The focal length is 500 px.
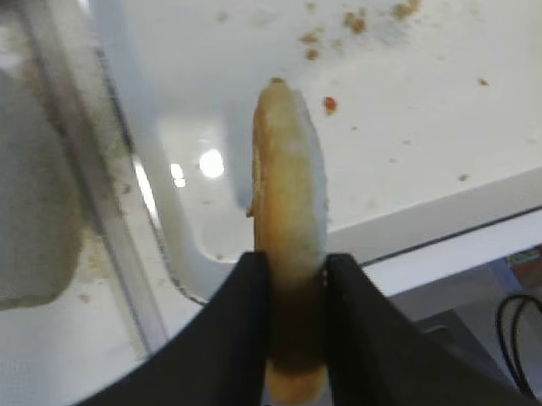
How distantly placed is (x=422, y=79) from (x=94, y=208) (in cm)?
16.2

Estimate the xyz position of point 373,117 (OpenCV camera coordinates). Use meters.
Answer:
(0.049, -0.041, 0.234)

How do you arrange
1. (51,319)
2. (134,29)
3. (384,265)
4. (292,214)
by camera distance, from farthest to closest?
(384,265) → (51,319) → (134,29) → (292,214)

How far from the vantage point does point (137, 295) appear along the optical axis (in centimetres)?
24.9

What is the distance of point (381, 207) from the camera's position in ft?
0.826

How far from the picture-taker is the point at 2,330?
0.243 meters

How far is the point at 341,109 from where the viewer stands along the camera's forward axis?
0.754 ft

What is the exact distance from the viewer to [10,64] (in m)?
0.205

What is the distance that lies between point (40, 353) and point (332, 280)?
0.199 metres

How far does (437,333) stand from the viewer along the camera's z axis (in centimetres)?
53.9

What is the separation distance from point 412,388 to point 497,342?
530 millimetres

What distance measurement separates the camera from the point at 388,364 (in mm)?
71

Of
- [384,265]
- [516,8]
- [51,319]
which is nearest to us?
[516,8]

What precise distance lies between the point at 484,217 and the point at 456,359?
0.187 m

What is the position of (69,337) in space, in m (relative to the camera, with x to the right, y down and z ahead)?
(-0.096, 0.064, 0.250)

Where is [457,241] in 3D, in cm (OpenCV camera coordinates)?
(10.1, 2.1, 26.8)

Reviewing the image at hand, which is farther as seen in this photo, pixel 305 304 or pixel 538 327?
pixel 538 327

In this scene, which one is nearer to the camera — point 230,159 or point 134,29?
point 134,29

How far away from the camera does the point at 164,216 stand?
0.766 feet

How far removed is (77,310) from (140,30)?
134mm

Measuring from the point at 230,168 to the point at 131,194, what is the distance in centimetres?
4.6

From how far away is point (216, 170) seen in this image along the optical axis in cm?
23.1

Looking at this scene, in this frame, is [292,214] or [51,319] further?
[51,319]
